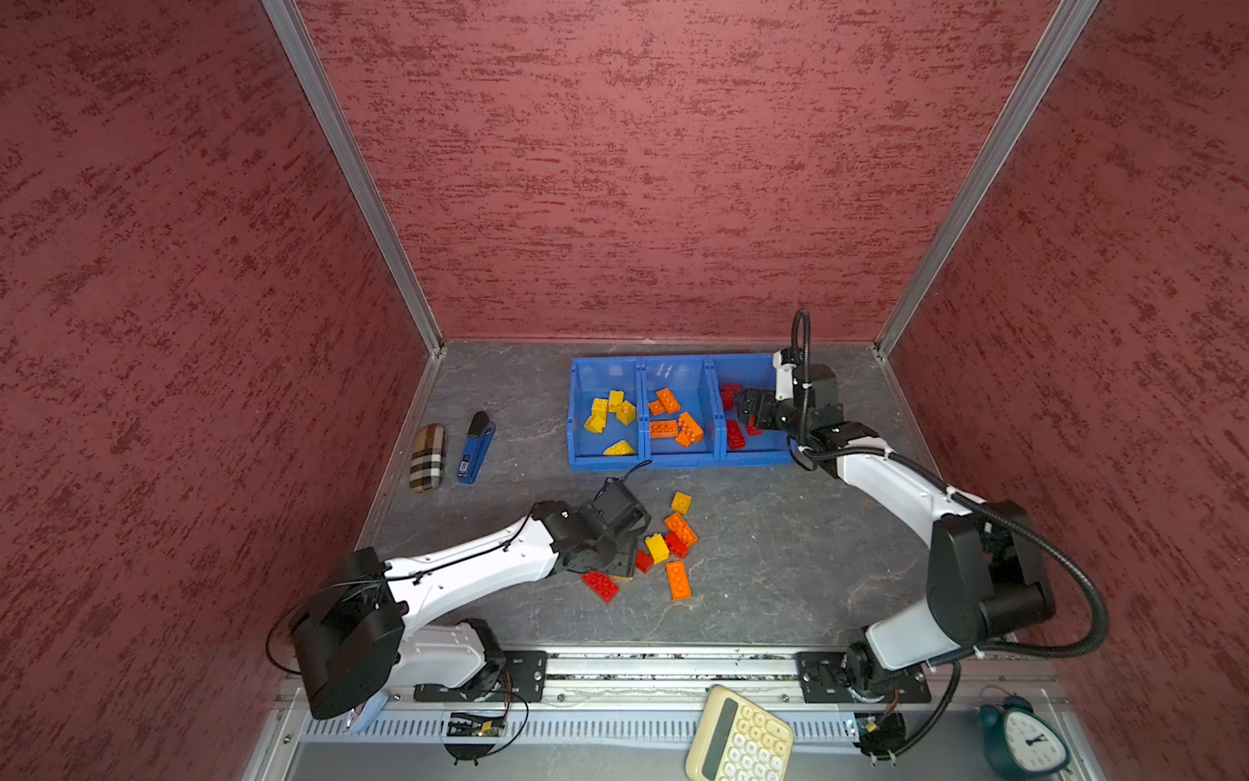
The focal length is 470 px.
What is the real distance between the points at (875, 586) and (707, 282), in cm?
71.7
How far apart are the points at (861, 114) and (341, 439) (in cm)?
112.2
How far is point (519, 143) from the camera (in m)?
0.873
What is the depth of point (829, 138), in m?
0.859
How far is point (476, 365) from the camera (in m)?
1.198
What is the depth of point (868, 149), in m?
0.880
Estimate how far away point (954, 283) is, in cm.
101.0
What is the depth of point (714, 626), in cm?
81.0
